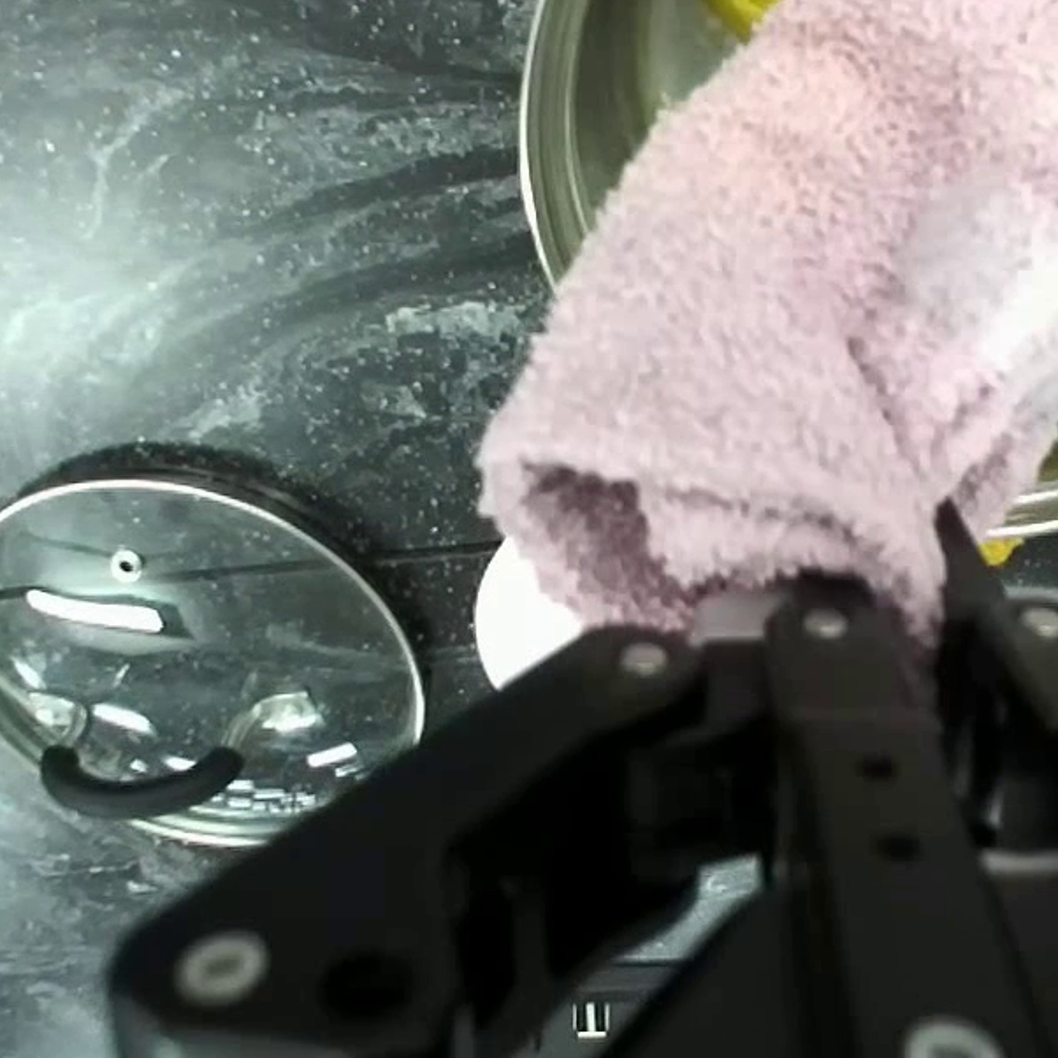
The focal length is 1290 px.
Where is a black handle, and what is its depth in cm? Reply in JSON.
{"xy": [129, 800], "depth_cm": 39.9}
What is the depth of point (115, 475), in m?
0.423
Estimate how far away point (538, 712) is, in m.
0.111
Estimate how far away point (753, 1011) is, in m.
0.083
